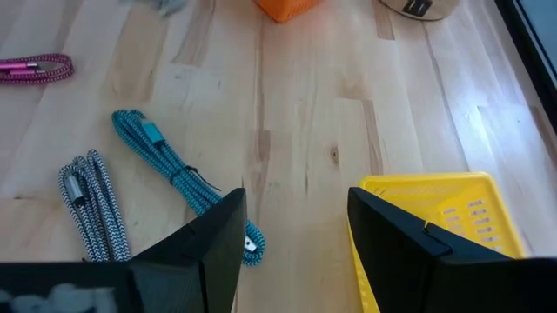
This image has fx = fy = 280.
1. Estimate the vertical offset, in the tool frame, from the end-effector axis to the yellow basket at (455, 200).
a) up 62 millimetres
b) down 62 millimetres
b
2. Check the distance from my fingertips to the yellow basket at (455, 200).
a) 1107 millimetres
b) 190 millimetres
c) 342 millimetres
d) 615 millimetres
b
